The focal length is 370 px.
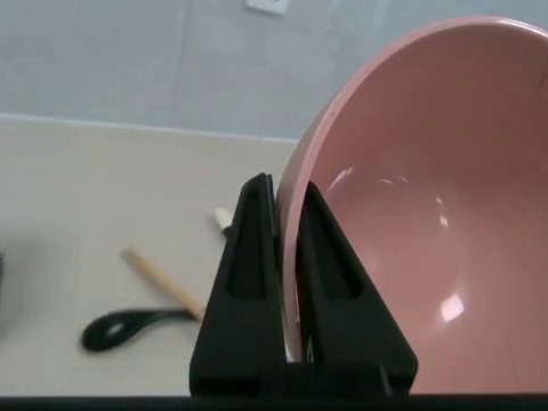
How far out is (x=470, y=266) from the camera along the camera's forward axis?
0.174m

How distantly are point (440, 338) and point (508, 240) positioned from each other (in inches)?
2.08

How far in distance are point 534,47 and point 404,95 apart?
0.128 ft

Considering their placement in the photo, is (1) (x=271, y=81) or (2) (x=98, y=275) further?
(1) (x=271, y=81)

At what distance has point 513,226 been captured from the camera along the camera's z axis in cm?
16.9

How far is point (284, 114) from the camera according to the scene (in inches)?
35.29

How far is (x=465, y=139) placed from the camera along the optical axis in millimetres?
159

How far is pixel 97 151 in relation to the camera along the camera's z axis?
0.641 meters

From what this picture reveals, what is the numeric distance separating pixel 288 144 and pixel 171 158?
31.7 centimetres

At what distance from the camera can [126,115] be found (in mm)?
751

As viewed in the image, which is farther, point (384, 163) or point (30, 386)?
point (30, 386)

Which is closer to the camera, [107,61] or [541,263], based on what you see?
[541,263]

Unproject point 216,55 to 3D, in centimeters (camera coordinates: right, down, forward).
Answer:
(-11.7, -30.1, 75.1)

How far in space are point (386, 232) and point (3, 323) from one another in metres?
0.370

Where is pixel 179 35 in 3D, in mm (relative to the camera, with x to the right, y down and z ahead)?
(-179, -320, 703)

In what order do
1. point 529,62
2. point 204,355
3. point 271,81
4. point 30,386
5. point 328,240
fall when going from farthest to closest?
point 271,81 → point 30,386 → point 529,62 → point 328,240 → point 204,355

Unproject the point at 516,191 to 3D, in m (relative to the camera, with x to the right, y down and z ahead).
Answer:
(0.103, -0.006, 0.165)

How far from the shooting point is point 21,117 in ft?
2.176

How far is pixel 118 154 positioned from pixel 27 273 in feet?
0.997

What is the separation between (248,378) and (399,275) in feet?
0.406

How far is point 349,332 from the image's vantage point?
0.068 m

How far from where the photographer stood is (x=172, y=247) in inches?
19.64

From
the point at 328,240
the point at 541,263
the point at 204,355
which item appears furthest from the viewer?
the point at 541,263
